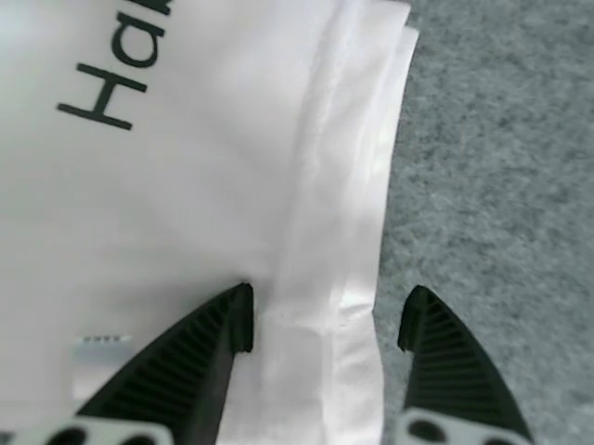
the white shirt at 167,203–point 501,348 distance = 11.7 centimeters
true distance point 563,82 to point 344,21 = 7.4 centimeters
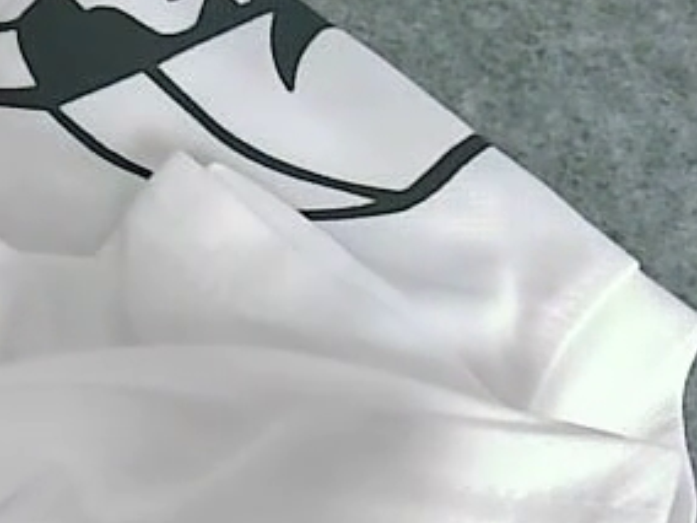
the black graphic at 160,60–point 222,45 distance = 1.3 centimeters
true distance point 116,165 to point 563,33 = 10.5 centimeters
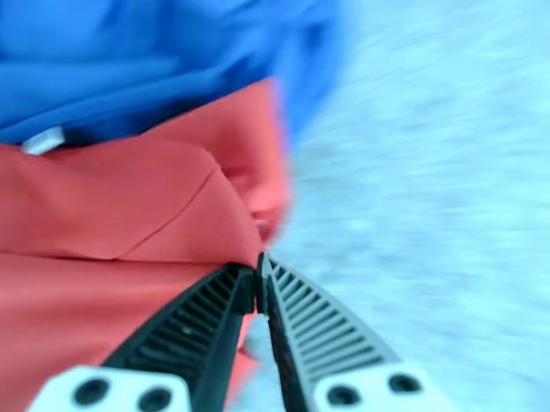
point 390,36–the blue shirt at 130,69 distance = 13.8 centimeters
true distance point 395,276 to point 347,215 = 4.1 centimeters
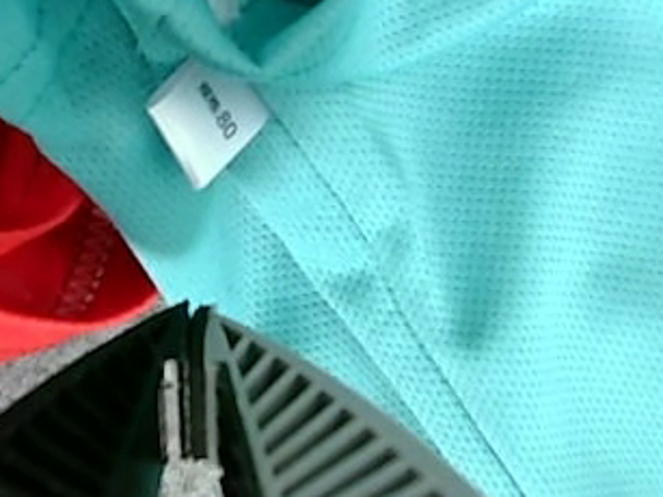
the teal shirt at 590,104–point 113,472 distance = 8.7 centimeters
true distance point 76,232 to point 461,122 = 5.9 centimeters
